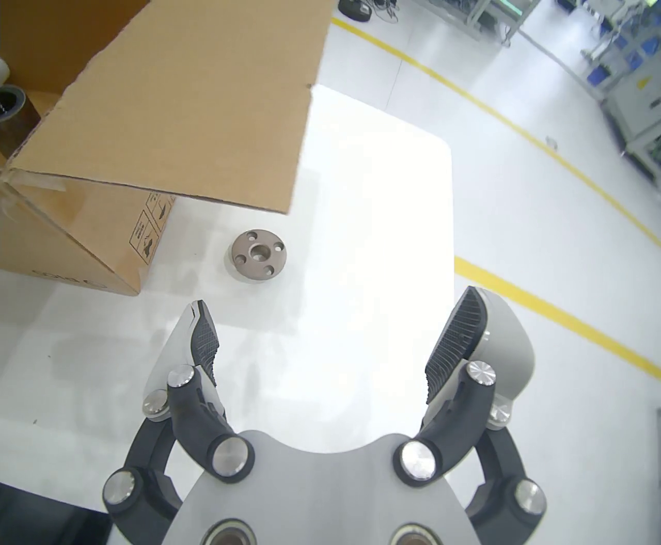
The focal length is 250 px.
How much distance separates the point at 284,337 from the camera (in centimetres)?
27.5

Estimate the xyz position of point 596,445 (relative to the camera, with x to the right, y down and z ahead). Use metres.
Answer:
(1.273, 0.796, 1.107)

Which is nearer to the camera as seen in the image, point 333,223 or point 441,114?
point 333,223

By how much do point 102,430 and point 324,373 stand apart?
0.668ft

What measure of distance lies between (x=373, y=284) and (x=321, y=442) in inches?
7.04

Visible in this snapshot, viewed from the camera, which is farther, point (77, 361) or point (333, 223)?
point (333, 223)

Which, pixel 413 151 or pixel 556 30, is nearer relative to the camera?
pixel 413 151

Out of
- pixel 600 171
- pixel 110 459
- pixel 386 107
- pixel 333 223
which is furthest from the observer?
pixel 600 171

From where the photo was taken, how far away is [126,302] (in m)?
0.243

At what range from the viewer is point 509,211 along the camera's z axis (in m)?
1.471

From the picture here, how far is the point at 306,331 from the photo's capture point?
0.929 ft

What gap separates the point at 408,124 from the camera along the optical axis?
447mm

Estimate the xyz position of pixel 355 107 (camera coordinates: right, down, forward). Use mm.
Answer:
(45, -288, 422)

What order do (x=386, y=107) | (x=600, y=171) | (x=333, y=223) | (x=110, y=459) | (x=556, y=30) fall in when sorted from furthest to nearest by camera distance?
1. (x=556, y=30)
2. (x=600, y=171)
3. (x=386, y=107)
4. (x=333, y=223)
5. (x=110, y=459)

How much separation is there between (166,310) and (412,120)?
1.712 metres

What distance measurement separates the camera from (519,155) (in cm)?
173.1

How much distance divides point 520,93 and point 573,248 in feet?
5.210

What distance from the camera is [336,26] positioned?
1.632m

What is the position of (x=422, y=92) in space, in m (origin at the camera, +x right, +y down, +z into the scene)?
(0.631, -1.239, 1.642)

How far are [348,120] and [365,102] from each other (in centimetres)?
127.5

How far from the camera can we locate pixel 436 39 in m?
2.020

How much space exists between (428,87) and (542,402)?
198.0 cm

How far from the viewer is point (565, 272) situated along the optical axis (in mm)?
1442
